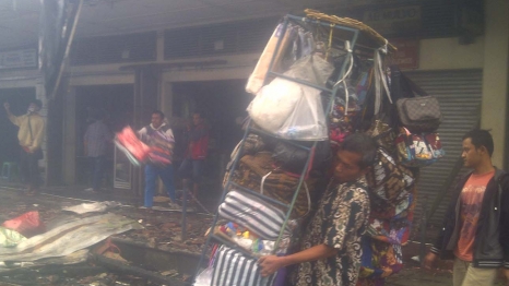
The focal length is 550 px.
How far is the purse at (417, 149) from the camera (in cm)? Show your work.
Opposite edges: (396, 146), (441, 146)
True span ≈ 30.9 cm
Span in pixels = 441 - 396 = 45 px
Depth = focal length × true span / span in pixels = 550 × 30.9 / 45 = 377.7 cm
